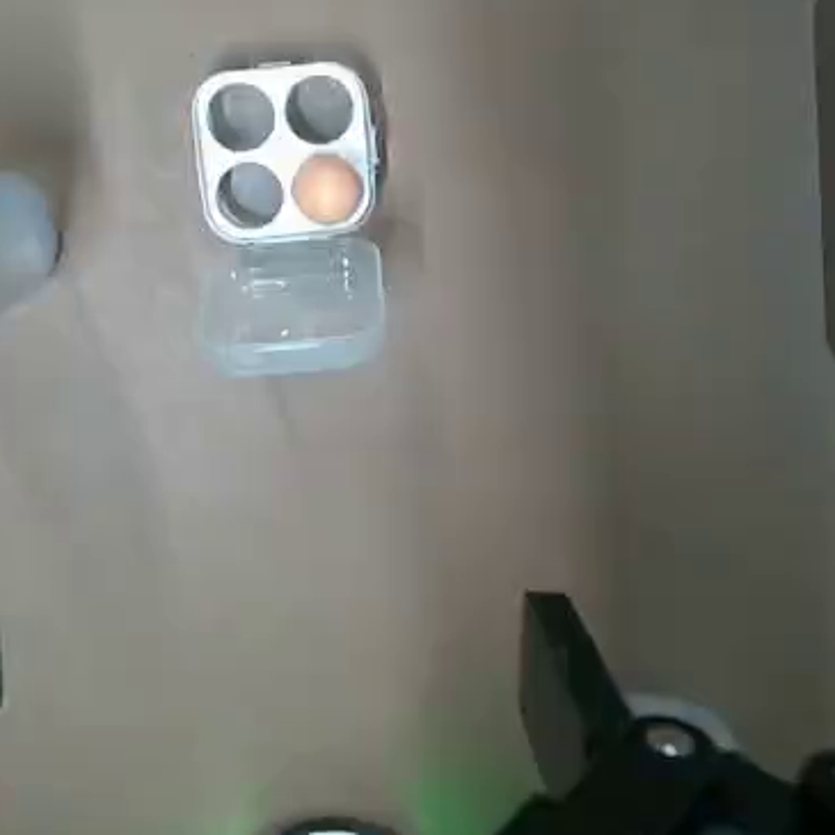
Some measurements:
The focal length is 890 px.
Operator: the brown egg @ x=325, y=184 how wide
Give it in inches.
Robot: about 1.6 inches
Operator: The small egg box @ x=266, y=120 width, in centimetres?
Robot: about 10.7 centimetres
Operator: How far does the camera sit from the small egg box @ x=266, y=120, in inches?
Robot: about 20.9 inches
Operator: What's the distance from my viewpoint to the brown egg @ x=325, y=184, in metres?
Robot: about 0.509 metres
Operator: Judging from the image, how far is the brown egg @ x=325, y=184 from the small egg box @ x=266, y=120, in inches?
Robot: about 2.3 inches
